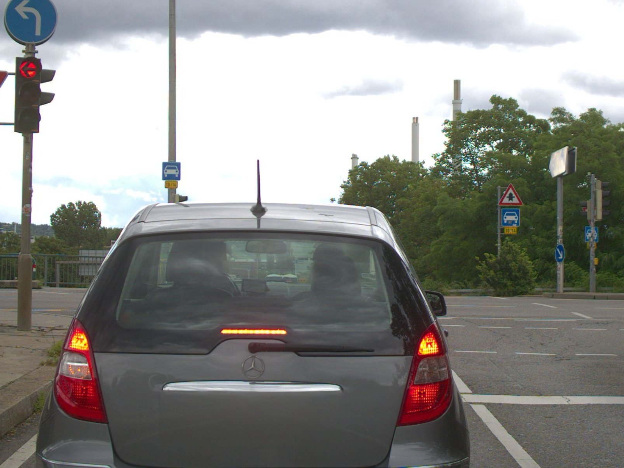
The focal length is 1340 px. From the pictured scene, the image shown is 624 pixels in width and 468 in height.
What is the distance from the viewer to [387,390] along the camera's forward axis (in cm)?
507

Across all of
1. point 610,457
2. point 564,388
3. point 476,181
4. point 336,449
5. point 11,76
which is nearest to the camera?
point 336,449

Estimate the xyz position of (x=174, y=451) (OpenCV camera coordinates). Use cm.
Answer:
(-52, 81, 505)

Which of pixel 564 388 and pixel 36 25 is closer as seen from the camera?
pixel 564 388

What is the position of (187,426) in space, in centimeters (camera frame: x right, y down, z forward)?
(-47, 72, 507)

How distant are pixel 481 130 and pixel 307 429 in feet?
226

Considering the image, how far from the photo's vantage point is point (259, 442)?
17.1 ft

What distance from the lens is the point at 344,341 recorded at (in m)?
5.39

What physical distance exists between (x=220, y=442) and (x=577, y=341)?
1309cm

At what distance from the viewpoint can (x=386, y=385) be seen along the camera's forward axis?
507 cm

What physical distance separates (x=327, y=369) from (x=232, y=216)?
0.96m

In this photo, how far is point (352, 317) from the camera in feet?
18.2

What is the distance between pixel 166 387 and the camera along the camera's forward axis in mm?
5080

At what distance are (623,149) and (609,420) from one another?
44708 mm

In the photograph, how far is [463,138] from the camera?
73341mm

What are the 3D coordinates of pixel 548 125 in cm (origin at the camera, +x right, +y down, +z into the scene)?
(1313, -594, 7384)

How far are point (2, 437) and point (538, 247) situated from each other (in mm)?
48006

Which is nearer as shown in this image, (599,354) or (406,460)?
(406,460)

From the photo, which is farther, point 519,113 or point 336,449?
point 519,113

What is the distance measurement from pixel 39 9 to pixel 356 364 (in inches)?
440

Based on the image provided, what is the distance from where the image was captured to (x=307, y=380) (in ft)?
16.7

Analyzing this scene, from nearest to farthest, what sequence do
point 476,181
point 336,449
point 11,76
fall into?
point 336,449
point 11,76
point 476,181

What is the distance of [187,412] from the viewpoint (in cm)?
509
